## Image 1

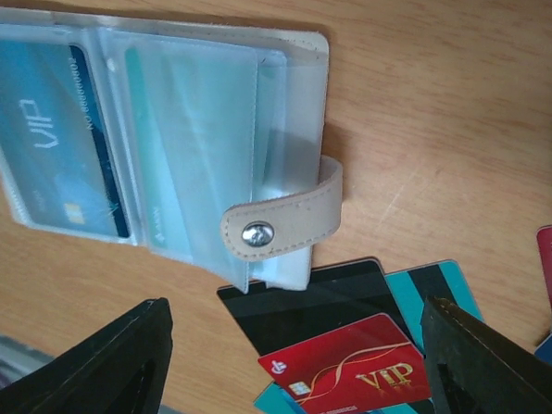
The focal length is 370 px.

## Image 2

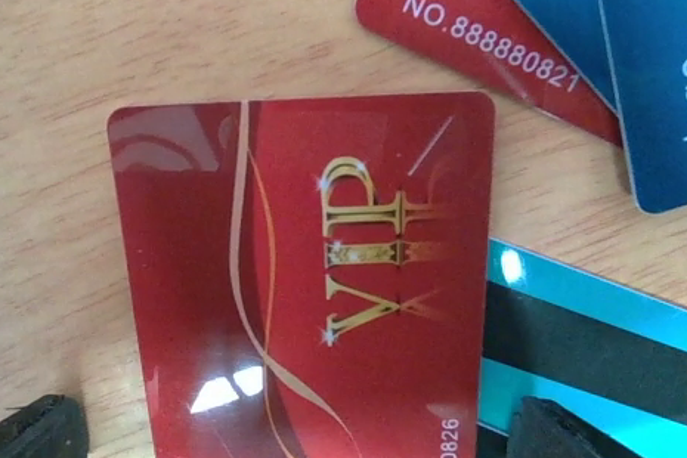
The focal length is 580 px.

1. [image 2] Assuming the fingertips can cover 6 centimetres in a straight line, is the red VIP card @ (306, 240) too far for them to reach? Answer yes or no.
No.
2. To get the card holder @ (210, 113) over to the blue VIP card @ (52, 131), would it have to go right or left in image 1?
Left.
